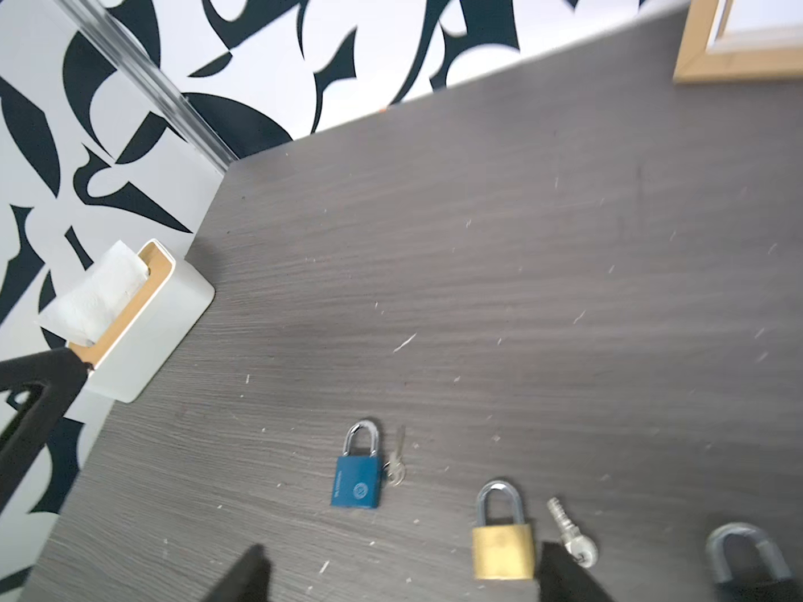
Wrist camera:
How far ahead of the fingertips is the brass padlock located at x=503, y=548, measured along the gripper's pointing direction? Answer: 9.0cm
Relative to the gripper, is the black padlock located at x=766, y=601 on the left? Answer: no
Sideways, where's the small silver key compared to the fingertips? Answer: 0.4cm left
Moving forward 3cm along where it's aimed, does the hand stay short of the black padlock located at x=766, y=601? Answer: yes
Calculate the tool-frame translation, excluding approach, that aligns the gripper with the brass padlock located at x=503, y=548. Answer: 5.9cm right, 11.5cm down
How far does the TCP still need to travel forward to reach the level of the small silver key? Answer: 16.1cm
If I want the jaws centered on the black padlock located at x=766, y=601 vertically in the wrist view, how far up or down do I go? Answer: 8.5cm down
